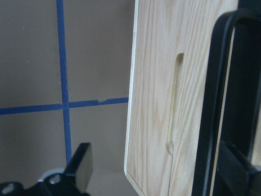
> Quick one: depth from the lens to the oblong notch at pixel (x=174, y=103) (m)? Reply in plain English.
0.250 metres.
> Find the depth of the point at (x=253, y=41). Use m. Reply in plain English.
Maybe 0.140 metres.
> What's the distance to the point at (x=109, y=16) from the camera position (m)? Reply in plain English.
I'd estimate 0.351 metres.
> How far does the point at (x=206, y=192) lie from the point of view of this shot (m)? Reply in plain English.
About 0.147 metres from the camera.
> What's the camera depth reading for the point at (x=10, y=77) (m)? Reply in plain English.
Around 0.317 metres.
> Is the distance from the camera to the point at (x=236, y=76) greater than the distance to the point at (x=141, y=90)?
no
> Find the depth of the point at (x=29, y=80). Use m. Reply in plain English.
The depth is 0.327 metres.
